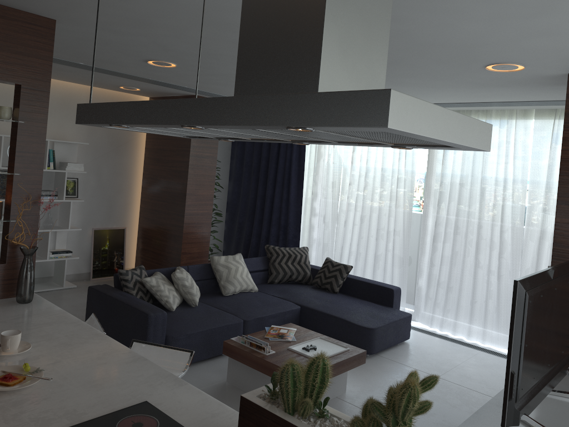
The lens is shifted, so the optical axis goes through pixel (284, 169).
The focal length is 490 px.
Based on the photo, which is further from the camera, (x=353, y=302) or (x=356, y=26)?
(x=353, y=302)

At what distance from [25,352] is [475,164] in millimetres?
4712

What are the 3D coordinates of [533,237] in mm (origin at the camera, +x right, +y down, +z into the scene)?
(2575, 697, 5071)

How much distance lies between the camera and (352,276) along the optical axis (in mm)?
5860

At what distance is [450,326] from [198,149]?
146 inches

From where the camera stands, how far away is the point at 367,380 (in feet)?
13.6

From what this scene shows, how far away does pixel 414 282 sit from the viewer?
6.06 metres

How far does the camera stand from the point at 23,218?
311 cm

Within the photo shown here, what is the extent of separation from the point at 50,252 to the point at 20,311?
338cm

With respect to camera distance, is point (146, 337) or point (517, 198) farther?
point (517, 198)

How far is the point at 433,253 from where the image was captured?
18.7 ft

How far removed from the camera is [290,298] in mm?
5345

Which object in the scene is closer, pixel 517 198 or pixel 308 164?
pixel 517 198

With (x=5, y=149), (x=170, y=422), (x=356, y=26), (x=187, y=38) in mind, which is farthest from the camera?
(x=5, y=149)

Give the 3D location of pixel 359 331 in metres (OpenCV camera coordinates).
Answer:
(0.72, 1.54, 4.69)

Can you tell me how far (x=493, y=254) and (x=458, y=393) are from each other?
1.78m

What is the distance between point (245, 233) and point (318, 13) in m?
6.98

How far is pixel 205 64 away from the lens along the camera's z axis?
421 centimetres

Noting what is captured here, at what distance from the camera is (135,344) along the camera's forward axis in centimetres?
269

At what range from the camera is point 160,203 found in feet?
21.7

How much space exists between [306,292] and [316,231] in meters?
1.56

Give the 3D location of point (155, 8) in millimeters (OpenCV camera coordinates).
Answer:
(-722, -903, 2753)

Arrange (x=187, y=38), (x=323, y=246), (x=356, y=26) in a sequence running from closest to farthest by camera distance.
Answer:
(x=356, y=26), (x=187, y=38), (x=323, y=246)
